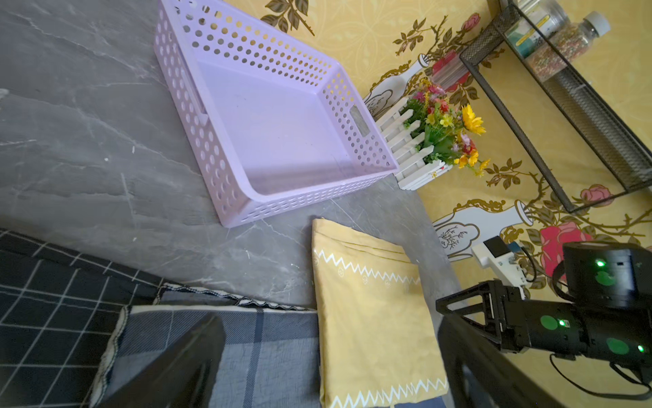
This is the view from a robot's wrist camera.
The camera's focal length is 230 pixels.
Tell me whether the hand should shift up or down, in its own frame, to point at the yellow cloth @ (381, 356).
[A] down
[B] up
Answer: [A]
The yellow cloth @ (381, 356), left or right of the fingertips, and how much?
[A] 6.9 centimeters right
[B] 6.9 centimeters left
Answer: [A]
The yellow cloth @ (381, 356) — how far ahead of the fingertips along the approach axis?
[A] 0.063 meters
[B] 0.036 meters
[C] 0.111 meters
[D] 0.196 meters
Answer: [C]
